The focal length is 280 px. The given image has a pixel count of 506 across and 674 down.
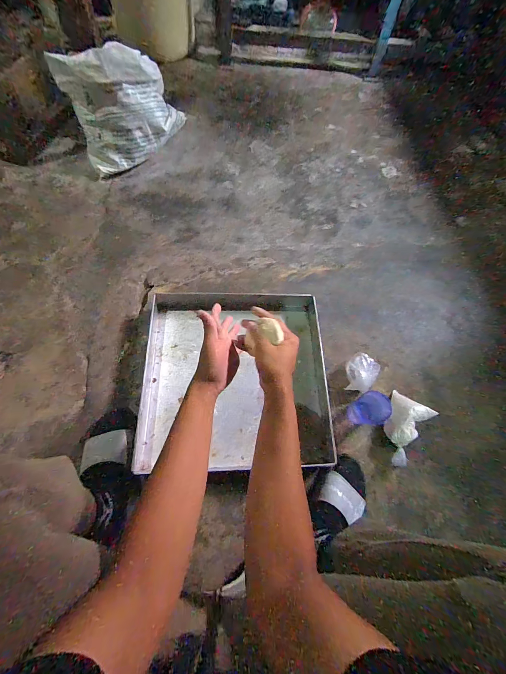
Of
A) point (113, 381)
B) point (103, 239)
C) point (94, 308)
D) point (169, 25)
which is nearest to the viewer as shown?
point (113, 381)

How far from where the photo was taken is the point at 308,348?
2.643 feet

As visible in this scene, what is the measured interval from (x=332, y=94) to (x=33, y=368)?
1.659 meters

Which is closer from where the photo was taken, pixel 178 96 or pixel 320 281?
pixel 320 281

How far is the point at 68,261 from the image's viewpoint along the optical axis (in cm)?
85.5

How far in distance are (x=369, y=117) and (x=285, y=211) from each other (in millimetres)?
688

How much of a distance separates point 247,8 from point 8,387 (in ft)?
6.094

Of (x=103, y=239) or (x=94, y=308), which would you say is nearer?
(x=94, y=308)

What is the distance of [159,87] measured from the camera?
3.106 ft

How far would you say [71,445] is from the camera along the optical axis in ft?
2.119

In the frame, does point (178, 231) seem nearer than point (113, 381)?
No

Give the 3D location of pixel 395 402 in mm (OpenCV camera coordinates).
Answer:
(373, 173, 741)

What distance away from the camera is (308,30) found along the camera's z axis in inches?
53.42

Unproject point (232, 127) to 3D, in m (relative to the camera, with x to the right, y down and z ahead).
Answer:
(-0.084, -0.875, 1.167)

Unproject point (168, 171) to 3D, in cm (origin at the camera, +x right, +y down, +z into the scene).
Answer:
(-30.0, -59.4, 100.2)

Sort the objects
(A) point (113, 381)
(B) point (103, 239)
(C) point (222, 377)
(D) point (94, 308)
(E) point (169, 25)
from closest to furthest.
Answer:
(C) point (222, 377)
(A) point (113, 381)
(D) point (94, 308)
(B) point (103, 239)
(E) point (169, 25)

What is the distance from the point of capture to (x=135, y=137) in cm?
94.0

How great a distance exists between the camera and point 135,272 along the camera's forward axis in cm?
85.3

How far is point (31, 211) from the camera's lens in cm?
89.9

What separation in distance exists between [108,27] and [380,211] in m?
1.344

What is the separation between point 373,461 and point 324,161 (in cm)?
107.1

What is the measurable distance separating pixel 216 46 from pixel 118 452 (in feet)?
5.871

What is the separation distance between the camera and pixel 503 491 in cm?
59.3
